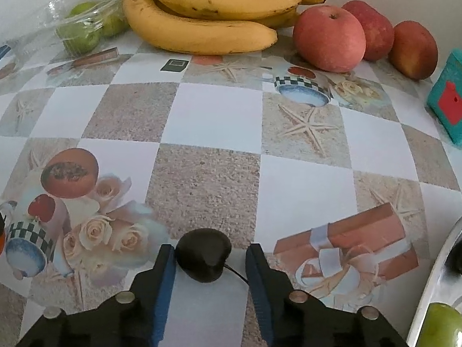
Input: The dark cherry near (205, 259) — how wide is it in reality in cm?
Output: 2.5
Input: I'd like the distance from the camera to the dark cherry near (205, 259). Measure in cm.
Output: 11.0
